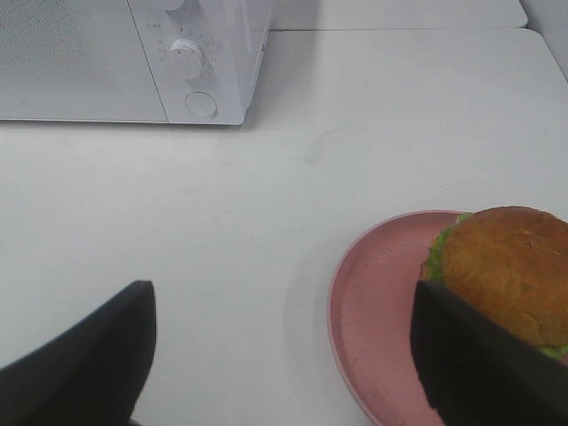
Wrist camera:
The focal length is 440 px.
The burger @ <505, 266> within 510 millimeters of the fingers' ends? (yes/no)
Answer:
yes
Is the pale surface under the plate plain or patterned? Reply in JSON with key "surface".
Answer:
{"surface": "plain"}
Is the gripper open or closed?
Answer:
The gripper is open.
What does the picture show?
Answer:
A burger sits on a pink plate on a pale surface, with a grey panel with round knobs behind and dark gripper fingers at the bottom edge.
